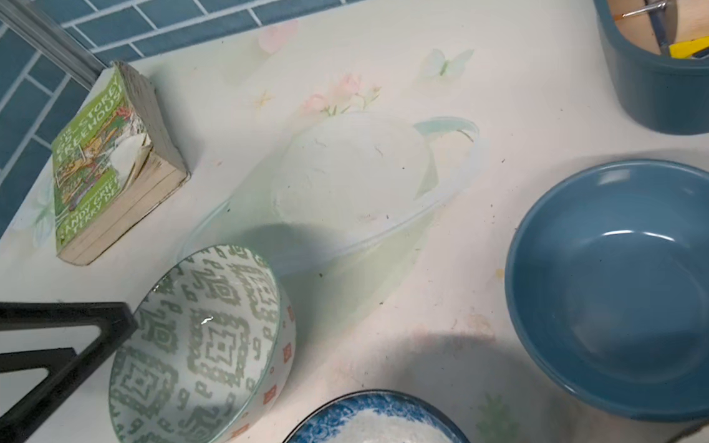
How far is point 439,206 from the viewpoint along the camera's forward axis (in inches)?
11.42

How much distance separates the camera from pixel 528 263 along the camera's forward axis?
210 mm

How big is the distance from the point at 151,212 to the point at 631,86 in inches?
16.82

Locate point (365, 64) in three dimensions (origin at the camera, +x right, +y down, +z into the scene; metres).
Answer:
(0.014, -0.140, 0.408)

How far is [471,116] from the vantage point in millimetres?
317

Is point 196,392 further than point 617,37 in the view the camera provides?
Yes

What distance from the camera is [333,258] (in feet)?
1.023

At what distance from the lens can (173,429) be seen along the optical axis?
9.99 inches

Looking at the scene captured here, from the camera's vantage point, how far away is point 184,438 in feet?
0.820

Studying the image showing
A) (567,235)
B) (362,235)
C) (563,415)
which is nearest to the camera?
(563,415)

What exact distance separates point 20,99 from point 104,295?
364 millimetres

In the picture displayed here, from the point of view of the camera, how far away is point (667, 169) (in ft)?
0.624

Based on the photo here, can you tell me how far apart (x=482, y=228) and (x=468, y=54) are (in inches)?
6.41

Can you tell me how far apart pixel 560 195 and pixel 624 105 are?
9.0cm

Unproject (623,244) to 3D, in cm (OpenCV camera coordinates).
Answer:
(15.0, 1.2, 21.5)

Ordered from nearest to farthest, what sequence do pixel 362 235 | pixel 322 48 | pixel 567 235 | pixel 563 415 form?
pixel 563 415, pixel 567 235, pixel 362 235, pixel 322 48

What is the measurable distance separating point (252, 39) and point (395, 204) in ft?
1.073

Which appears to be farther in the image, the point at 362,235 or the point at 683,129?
the point at 362,235

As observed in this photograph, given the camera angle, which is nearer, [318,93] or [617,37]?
[617,37]

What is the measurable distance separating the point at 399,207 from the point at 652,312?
171mm

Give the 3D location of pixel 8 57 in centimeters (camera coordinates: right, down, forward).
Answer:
(-43.8, -19.6, 61.5)

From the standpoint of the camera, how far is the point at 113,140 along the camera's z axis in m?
0.484

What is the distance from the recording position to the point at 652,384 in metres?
0.176
